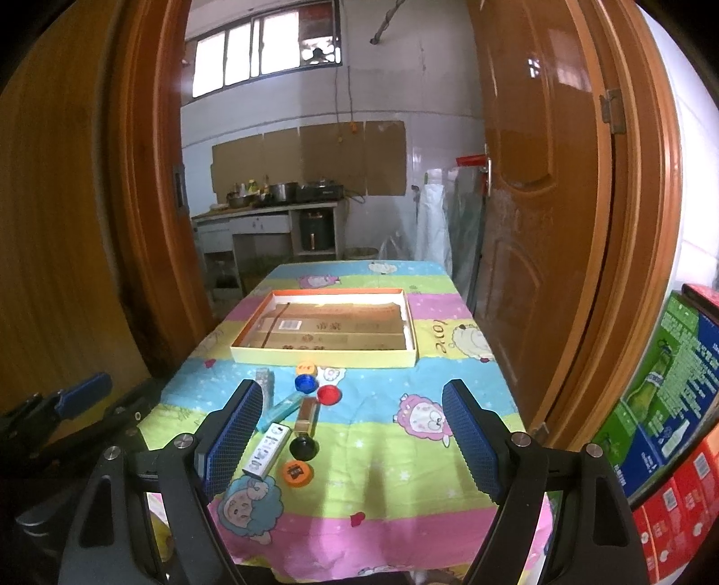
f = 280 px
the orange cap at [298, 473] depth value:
24.8 cm
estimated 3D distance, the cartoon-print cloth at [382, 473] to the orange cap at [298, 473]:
8.9 cm
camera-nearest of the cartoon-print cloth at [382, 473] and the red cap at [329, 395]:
the cartoon-print cloth
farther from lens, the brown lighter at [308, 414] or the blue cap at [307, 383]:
the blue cap
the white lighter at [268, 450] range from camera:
27.5 cm
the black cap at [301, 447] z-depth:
28.0 cm
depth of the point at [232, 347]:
42.0 cm
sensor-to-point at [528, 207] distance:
70.2 cm
